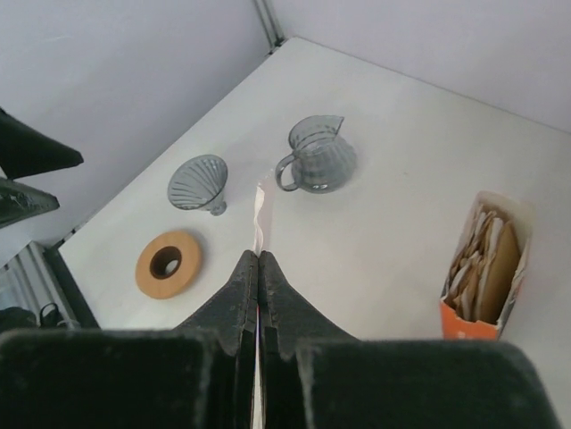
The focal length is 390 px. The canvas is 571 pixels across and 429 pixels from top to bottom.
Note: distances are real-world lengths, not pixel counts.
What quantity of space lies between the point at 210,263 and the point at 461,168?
16.44 inches

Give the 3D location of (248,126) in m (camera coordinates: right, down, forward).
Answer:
(-0.076, -0.178, 0.778)

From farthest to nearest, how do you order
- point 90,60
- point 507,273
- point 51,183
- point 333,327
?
point 51,183 → point 90,60 → point 507,273 → point 333,327

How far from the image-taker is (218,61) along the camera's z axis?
87.3cm

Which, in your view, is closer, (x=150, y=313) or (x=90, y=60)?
(x=150, y=313)

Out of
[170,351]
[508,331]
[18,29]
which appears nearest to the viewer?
[170,351]

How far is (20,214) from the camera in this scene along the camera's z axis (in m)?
0.289

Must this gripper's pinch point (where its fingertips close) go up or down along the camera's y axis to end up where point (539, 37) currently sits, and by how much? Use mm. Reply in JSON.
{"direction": "up", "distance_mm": 238}

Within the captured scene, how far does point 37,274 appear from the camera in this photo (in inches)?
28.91

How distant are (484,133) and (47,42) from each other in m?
0.734

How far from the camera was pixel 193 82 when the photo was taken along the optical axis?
86.0 cm

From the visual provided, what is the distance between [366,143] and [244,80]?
1.158ft

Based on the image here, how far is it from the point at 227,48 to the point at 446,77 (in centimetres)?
48.1

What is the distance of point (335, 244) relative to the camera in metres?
0.584

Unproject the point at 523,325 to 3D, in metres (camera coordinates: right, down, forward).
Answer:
(0.274, 0.129, 0.458)

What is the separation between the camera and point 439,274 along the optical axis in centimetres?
51.7

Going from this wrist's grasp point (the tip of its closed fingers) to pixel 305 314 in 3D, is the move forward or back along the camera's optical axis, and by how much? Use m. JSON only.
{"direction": "back", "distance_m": 0.063}

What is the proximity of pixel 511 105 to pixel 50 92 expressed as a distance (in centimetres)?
78.0

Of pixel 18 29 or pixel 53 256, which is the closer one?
pixel 18 29

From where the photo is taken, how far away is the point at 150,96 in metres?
0.807

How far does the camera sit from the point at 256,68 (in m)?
0.954

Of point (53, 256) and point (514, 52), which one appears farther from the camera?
point (53, 256)

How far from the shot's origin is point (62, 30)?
0.638 m

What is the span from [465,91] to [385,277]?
0.349 m

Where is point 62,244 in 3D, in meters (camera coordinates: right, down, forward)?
(-0.485, 0.065, 0.802)

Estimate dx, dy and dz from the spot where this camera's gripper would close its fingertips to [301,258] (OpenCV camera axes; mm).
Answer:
(33, 50, 440)

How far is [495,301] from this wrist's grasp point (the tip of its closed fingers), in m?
0.343
